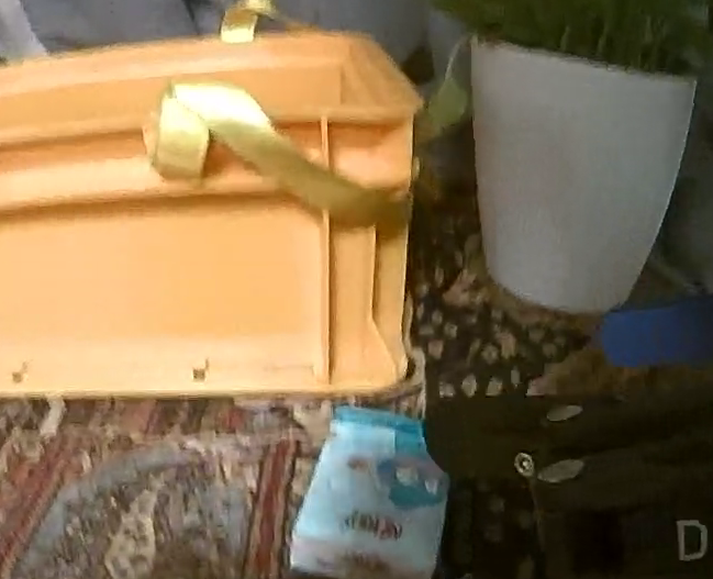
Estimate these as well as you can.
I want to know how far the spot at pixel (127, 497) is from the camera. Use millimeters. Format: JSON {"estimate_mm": 262}
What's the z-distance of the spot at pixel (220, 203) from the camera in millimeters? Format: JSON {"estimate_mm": 273}
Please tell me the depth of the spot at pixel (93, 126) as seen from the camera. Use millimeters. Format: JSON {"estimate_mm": 242}
